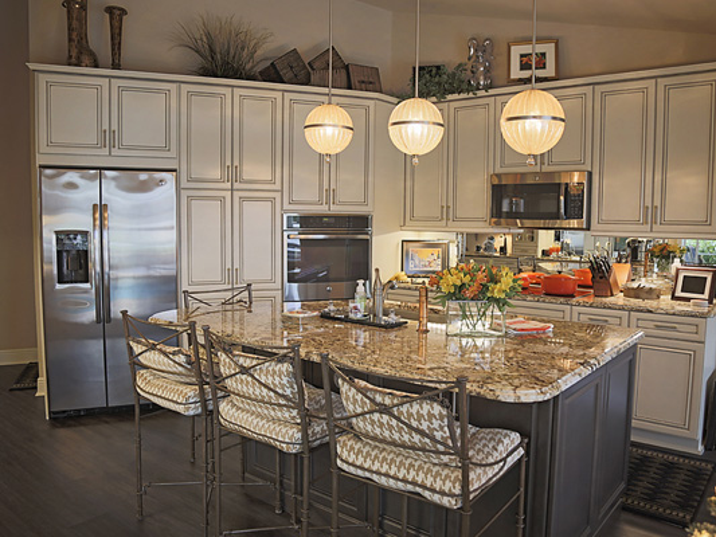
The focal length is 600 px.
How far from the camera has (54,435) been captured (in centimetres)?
411

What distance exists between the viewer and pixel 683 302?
13.6 ft

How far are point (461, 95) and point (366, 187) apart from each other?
3.67ft

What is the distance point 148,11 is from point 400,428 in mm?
4417

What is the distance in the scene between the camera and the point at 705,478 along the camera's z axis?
3.46 meters

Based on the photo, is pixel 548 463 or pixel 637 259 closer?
pixel 548 463

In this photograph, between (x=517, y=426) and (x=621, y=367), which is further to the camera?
(x=621, y=367)

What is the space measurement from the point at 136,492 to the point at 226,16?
391 centimetres

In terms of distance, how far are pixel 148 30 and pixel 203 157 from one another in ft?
4.01

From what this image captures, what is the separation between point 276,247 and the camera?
501 centimetres

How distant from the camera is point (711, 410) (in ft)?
13.0

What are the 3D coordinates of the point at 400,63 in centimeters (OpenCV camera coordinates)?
(42, -199, 587)

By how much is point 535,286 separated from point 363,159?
1809mm

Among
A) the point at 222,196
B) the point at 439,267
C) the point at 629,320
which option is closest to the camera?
the point at 629,320

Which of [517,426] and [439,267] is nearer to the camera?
[517,426]

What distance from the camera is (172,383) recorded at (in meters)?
2.89

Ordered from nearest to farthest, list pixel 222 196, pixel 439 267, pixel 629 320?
pixel 629 320 < pixel 222 196 < pixel 439 267

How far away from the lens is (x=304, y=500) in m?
2.27

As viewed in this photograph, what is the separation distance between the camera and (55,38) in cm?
472

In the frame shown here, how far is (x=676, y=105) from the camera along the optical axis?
4.08 metres

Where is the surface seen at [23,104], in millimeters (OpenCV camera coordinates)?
(-3327, -1638, 6084)

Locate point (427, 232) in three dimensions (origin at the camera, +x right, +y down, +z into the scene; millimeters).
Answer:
(662, -337, 5706)

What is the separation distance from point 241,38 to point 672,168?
362 cm
